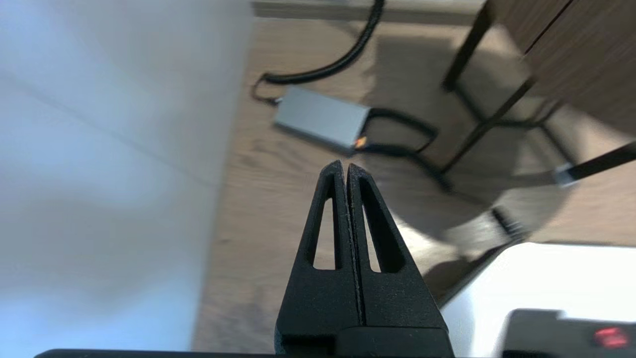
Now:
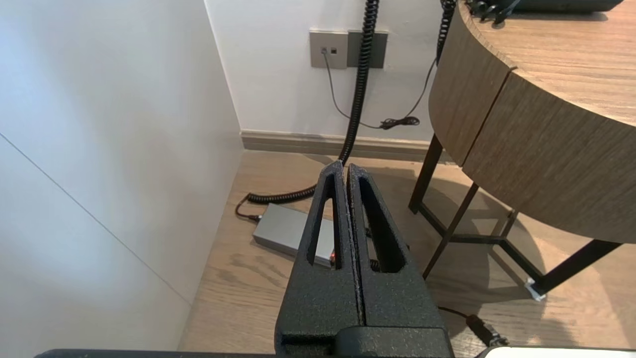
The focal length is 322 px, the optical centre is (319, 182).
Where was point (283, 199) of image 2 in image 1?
[304, 78]
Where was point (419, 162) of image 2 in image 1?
[462, 28]
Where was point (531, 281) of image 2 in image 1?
[564, 167]
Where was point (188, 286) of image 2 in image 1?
[213, 173]
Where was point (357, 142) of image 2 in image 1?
[388, 4]
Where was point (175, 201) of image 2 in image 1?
[185, 92]
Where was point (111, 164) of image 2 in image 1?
[102, 62]
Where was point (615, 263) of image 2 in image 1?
out of view
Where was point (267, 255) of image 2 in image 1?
[288, 141]
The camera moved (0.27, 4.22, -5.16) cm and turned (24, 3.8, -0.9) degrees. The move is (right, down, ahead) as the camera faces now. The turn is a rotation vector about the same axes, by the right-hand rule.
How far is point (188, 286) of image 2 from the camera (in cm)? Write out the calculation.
Same point in image 1: (213, 173)
Lens distortion: small
Without the rotation = (213, 173) rotated by (-24, -3.8, 0.9) degrees = (178, 314)
Parallax in y = 314 - 286 = 28 px
Pixels from centre = 314 - 182 = 132 px
Depth = (focal length * move down - pixels from centre * move ahead) / parallax = (322 * 4.22 - 132 * (-5.16)) / 28 = (1358.84 - (-681.12)) / 28 = 2039.96 / 28 = 72.9 cm
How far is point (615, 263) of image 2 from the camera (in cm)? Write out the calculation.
Same point in image 1: out of view, so can't triangulate
Depth by eye ~ 77.1 cm
